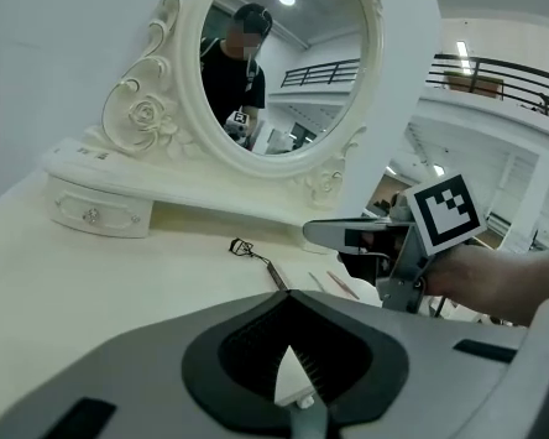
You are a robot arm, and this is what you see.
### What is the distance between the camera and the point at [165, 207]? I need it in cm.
39.7cm

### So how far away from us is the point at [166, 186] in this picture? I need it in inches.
11.8in

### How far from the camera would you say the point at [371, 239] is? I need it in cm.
18.5cm

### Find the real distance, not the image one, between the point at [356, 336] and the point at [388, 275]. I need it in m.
0.154m

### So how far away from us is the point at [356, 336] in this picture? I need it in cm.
6.3cm

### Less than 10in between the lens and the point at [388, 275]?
yes

